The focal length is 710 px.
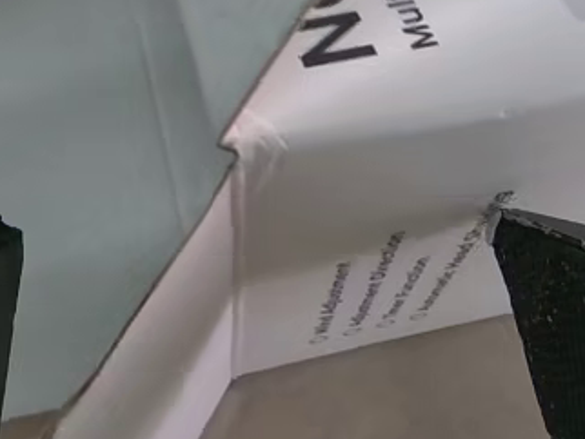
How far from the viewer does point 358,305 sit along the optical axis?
4.87 inches

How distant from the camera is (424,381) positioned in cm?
14.2

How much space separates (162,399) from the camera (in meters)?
0.09

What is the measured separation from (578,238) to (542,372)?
1.9 centimetres

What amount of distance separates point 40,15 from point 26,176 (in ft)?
0.17

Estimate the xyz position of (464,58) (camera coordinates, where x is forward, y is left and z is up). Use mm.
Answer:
(91, -21, 20)

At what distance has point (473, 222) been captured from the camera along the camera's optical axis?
10.7 cm

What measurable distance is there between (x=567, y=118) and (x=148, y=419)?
0.212 feet

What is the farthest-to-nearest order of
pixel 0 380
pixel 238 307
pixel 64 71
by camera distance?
1. pixel 64 71
2. pixel 238 307
3. pixel 0 380

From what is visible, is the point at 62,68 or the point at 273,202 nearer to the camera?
the point at 273,202

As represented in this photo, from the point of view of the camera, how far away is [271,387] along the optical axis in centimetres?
14.0

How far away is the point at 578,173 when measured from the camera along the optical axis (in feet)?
0.34

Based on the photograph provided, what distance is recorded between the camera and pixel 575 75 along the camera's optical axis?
0.307 feet

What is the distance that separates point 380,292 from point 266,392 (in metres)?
0.03

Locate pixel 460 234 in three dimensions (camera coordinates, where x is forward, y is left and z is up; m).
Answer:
(0.109, -0.024, -0.002)

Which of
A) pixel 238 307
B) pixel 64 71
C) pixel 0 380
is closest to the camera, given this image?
pixel 0 380

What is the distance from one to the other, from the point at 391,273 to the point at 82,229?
75 mm

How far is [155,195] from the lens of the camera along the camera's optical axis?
16.2 centimetres

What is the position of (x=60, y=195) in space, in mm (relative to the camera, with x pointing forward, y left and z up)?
(160, 54, 6)

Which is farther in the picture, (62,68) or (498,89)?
(62,68)

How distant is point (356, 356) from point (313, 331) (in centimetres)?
1.9

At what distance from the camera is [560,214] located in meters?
0.11
